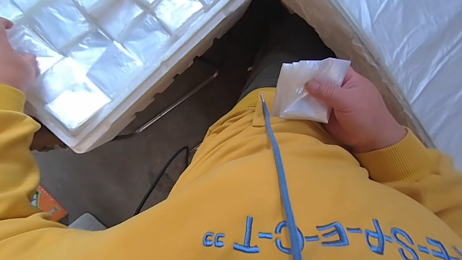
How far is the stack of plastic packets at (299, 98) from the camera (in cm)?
27.0
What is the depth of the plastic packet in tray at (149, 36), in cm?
38.2
